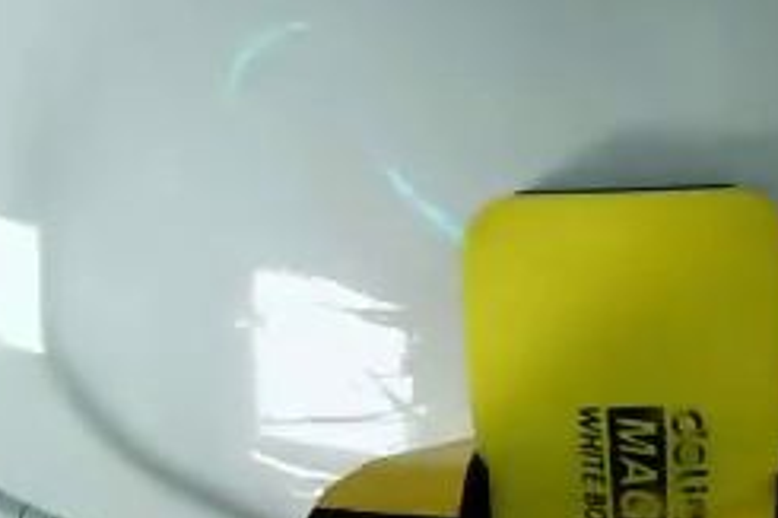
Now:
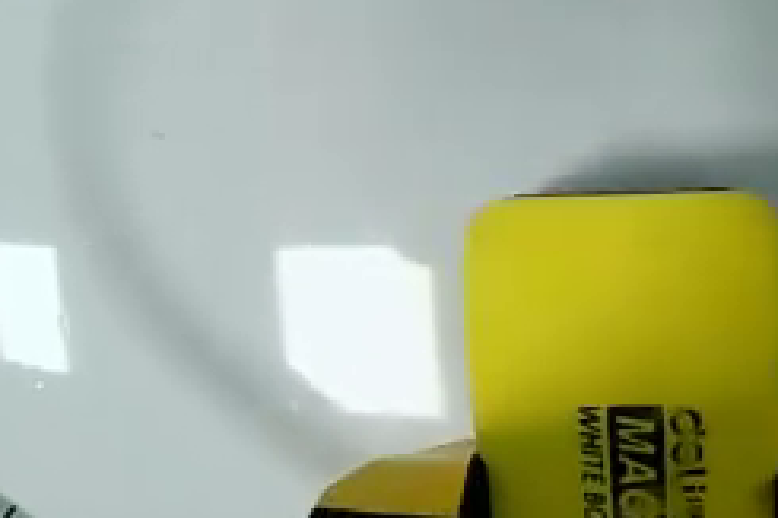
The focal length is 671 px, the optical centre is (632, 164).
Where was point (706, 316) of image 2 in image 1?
moved
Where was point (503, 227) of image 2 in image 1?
moved
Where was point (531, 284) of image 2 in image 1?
moved
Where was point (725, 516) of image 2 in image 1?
moved
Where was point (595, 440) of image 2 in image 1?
moved
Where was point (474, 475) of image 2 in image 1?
on the gripper
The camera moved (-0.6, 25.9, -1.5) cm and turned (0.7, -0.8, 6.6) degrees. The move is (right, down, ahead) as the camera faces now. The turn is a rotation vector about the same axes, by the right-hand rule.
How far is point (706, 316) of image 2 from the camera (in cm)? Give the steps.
Match in image 1: it moved, so can't triangulate
Estimated depth ≈ 9.4 cm
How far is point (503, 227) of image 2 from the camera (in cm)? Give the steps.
Match in image 1: it moved, so can't triangulate
Estimated depth ≈ 9.7 cm
